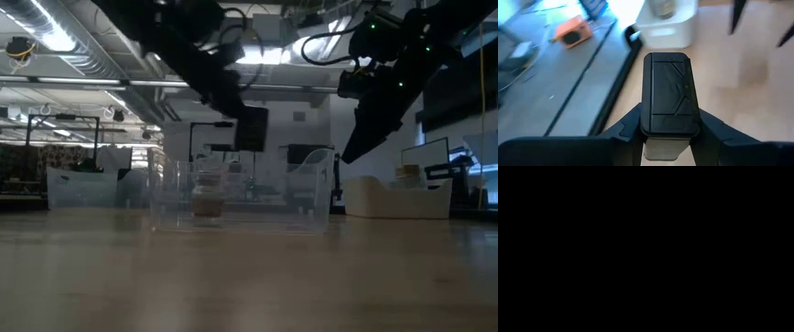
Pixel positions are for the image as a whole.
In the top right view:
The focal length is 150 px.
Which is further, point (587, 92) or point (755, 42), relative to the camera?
point (587, 92)

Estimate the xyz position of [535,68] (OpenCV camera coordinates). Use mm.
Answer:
(-1734, -252, 2299)

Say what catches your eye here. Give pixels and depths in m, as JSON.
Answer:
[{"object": "dark blocky spice container", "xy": [670, 94], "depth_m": 0.086}]

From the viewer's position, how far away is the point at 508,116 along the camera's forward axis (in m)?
1.862

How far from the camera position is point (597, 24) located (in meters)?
2.438

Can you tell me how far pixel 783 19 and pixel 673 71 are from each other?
386 millimetres

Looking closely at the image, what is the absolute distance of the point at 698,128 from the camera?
0.075m

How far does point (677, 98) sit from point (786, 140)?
23.5 centimetres

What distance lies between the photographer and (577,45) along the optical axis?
2.278 meters

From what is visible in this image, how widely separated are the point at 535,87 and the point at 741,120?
2.442 m

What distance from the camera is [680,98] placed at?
3.34 inches

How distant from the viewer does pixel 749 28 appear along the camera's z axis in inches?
13.34

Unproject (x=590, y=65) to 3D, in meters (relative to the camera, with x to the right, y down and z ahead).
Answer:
(-0.727, -0.242, 1.902)

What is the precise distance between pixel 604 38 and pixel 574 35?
473 millimetres

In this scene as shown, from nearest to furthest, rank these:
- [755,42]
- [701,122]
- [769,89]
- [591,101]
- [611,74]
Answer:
[701,122]
[769,89]
[755,42]
[591,101]
[611,74]

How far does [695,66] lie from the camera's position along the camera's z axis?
0.330 m

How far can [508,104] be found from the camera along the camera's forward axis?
1999 mm
